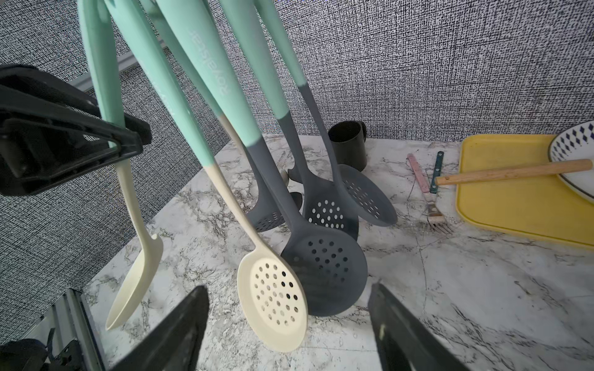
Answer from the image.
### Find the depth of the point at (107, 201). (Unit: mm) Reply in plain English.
The depth is 686 mm.

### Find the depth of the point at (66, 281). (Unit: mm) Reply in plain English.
The depth is 635 mm.

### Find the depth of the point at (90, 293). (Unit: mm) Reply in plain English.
The depth is 581 mm.

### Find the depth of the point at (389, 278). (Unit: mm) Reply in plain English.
The depth is 339 mm.

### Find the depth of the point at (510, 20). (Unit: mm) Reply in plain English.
The depth is 336 mm.

